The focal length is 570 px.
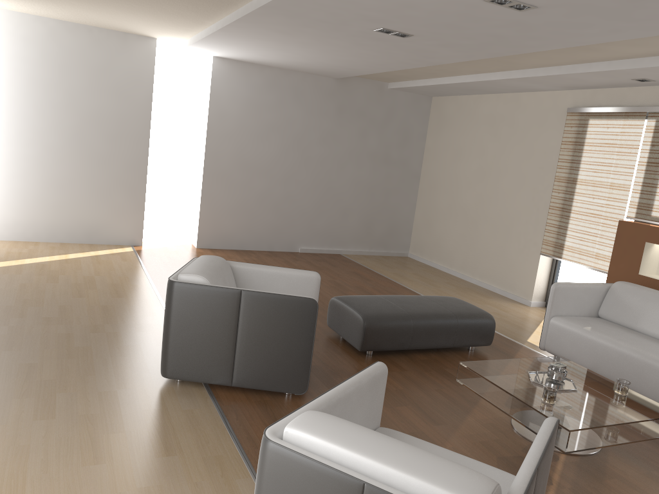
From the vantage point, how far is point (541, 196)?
22.0ft

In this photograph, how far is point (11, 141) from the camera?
21.5ft

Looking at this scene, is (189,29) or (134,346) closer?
(134,346)

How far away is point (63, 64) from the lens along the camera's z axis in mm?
6607

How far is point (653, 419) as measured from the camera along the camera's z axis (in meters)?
3.14

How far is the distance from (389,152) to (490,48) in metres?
3.94

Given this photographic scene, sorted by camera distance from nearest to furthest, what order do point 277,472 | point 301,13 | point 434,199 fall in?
point 277,472 < point 301,13 < point 434,199

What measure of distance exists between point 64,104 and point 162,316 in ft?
11.3

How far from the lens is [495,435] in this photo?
11.1 ft

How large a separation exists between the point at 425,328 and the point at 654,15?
257 centimetres

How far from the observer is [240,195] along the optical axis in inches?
307

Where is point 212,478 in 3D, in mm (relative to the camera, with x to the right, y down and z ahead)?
(-531, 1054, 2592)

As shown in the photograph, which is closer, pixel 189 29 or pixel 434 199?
pixel 189 29

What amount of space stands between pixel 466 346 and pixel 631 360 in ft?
3.99

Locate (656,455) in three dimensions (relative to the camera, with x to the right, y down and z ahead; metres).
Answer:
(1.93, 1.23, 3.38)

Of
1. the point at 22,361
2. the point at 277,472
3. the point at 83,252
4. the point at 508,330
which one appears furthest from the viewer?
the point at 83,252

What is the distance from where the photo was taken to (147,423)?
9.85 feet

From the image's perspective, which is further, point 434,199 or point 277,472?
point 434,199

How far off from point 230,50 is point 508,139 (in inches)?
142

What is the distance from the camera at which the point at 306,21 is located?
458cm

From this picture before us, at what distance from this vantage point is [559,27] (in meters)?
3.78

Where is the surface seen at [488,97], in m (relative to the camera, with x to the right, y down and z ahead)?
(2.12, -1.99, 7.59)

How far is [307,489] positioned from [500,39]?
149 inches
